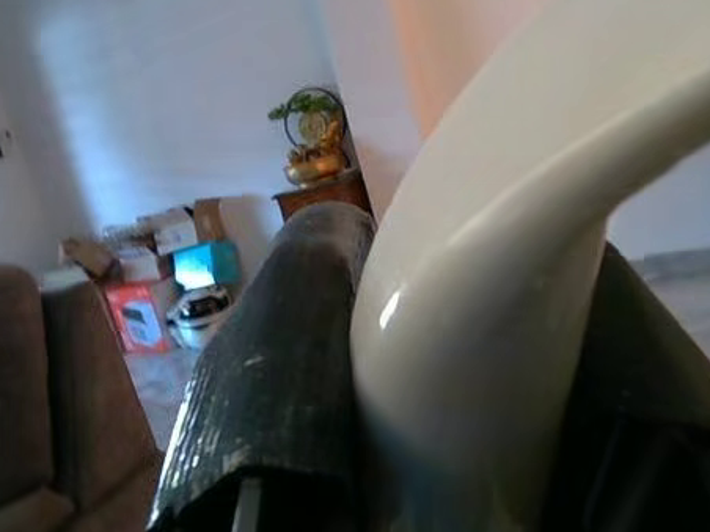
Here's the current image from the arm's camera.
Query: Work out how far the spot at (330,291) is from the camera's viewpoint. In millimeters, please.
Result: 67 mm.
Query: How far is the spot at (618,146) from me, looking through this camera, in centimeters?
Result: 6.1 cm.
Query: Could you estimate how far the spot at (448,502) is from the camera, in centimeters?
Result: 6.3 cm.
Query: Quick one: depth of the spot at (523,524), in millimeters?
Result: 67 mm.
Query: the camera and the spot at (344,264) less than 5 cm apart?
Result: No.
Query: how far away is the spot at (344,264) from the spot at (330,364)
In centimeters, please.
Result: 1.3 cm.
